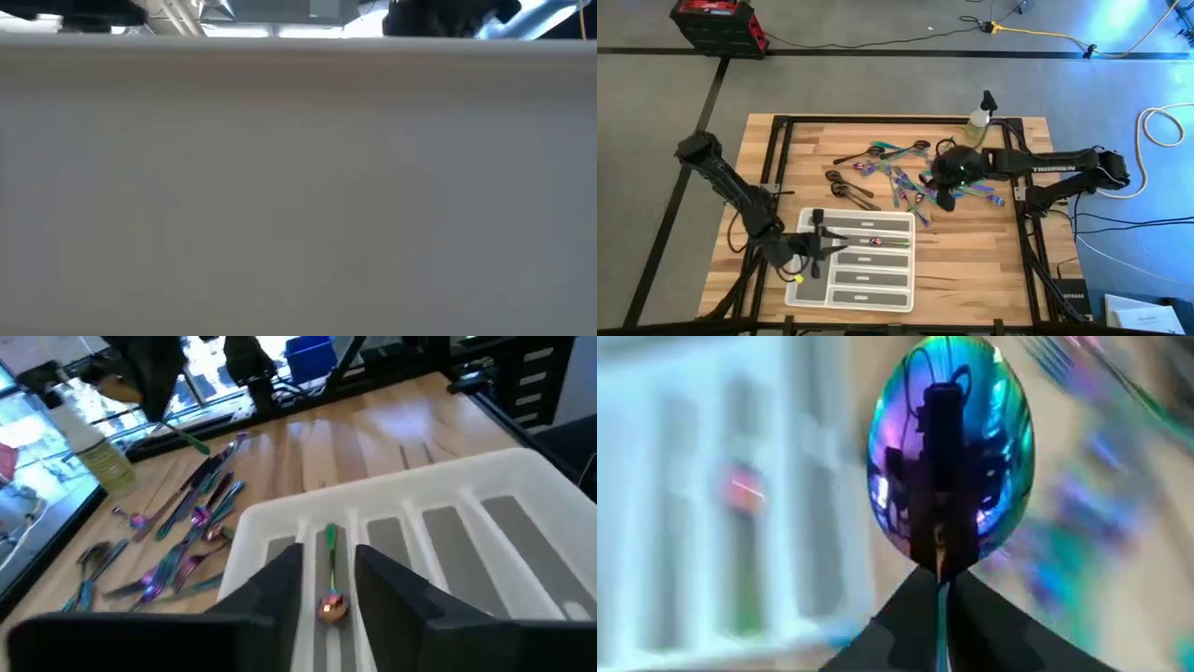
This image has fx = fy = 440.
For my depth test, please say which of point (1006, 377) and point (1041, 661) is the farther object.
point (1006, 377)
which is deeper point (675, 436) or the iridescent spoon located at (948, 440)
point (675, 436)
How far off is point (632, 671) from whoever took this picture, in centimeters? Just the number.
29.0
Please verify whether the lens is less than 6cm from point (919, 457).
no
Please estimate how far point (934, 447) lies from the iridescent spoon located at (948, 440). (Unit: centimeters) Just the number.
0.3
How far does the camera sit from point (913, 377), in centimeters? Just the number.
8.8
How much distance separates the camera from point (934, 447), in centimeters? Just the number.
8.8
